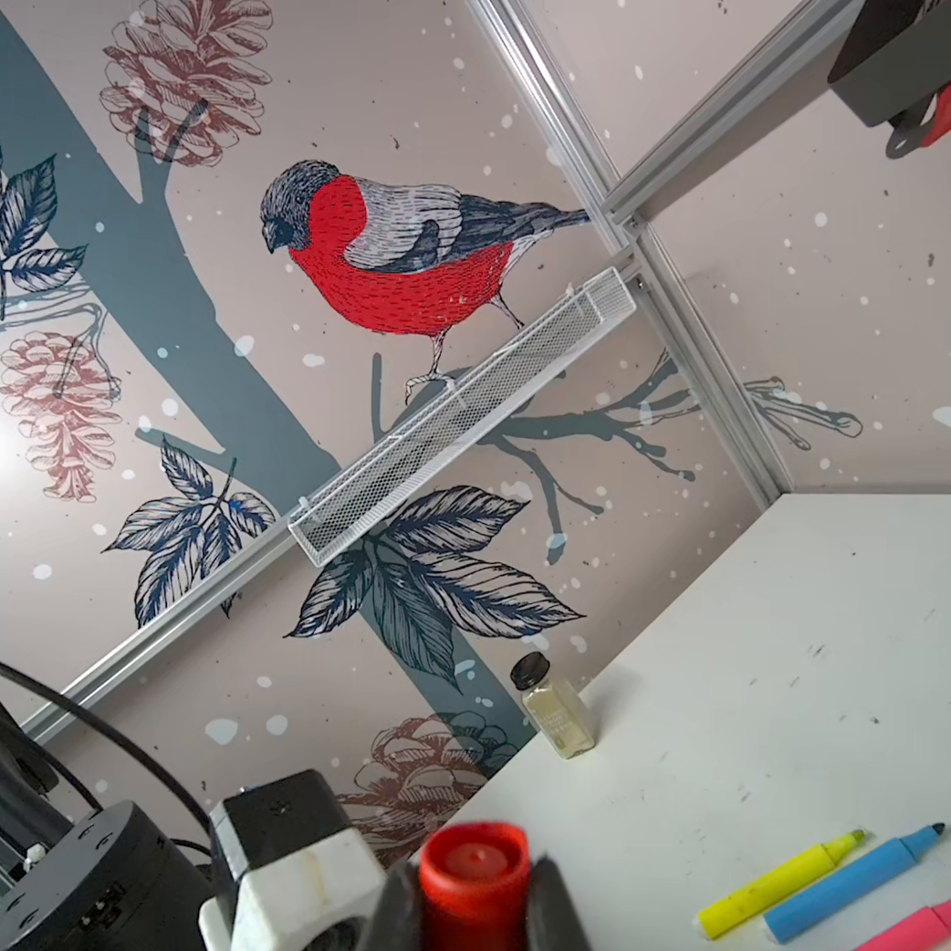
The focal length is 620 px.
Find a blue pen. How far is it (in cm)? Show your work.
Position in the image: (893, 857)
Endpoints: (768, 932), (944, 826)
Size in pixels = √((944 - 768)² + (932 - 826)²) = 205 px
True size ≈ 12.0 cm
Depth = focal length × true size / size in pixels = 620 × 12.0 / 205 = 36.3 cm
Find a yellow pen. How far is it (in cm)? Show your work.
Position in the image: (820, 861)
Endpoints: (701, 930), (865, 835)
Size in pixels = √((865 - 701)² + (930 - 835)²) = 190 px
True size ≈ 12.0 cm
Depth = focal length × true size / size in pixels = 620 × 12.0 / 190 = 39.2 cm
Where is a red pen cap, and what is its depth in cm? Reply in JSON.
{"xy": [473, 857], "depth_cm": 8.4}
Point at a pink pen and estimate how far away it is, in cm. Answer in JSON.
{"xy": [899, 945], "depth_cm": 33.2}
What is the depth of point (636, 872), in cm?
49.0
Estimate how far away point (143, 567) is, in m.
0.68
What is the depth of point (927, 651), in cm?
47.9
